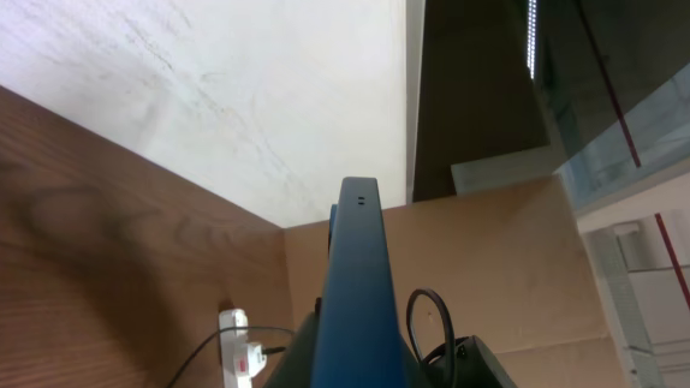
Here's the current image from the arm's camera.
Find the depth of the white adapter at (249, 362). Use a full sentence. The white adapter at (249, 362) appears at a camera distance of 61.6 cm.
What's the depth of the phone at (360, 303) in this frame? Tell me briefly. The phone at (360, 303) is at a depth of 8.2 cm.
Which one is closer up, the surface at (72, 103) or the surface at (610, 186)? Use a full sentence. Of the two, the surface at (72, 103) and the surface at (610, 186), the one nearest the camera is the surface at (72, 103).
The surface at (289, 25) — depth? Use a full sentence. The surface at (289, 25) appears at a camera distance of 32.6 cm.
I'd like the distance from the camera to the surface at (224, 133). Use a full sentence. From the lens, the surface at (224, 133) is about 49.7 cm away.
